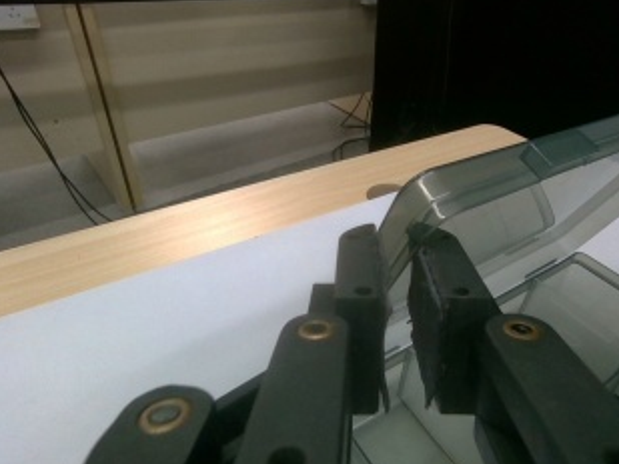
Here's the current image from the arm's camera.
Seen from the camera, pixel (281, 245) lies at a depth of 33 centimeters.
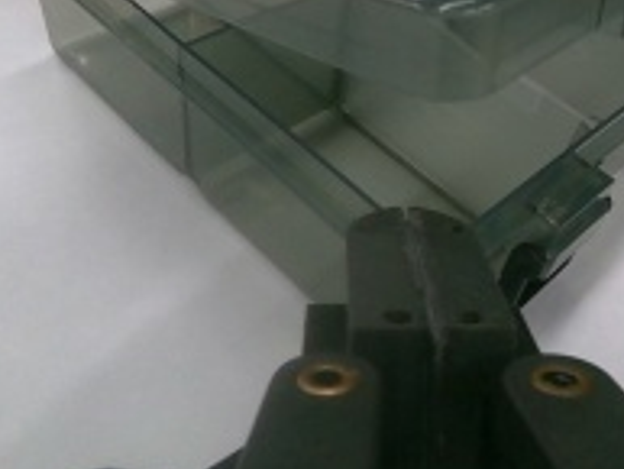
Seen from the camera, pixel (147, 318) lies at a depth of 14 centimeters.
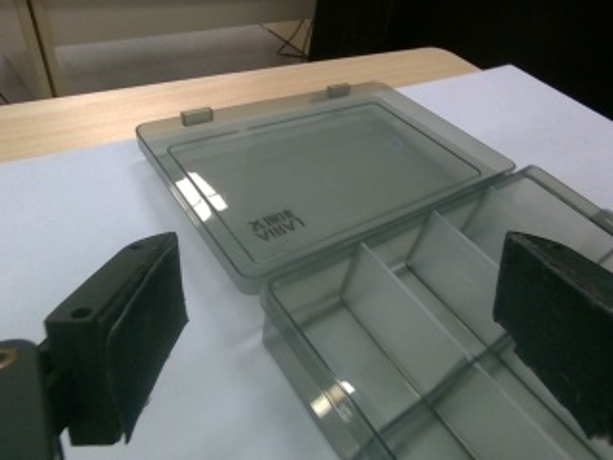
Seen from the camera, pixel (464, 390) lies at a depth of 15 centimeters.
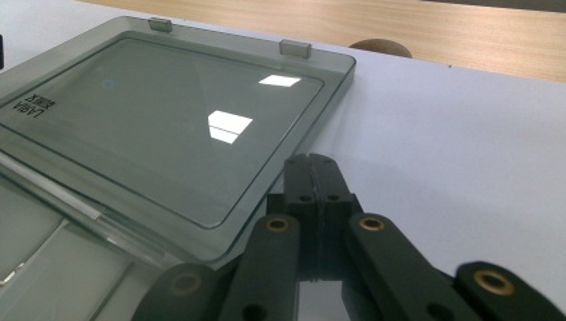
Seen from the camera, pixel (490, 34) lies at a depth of 21 centimeters.
